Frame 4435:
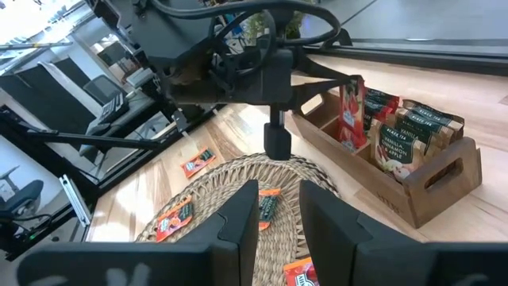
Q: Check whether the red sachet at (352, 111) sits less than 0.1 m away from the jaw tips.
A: No.
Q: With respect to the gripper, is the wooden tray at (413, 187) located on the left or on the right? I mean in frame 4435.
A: right
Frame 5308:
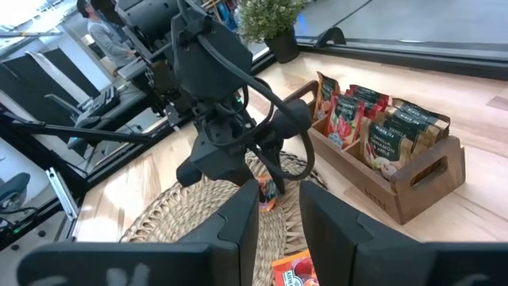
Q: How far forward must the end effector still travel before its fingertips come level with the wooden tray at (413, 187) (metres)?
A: 0.107
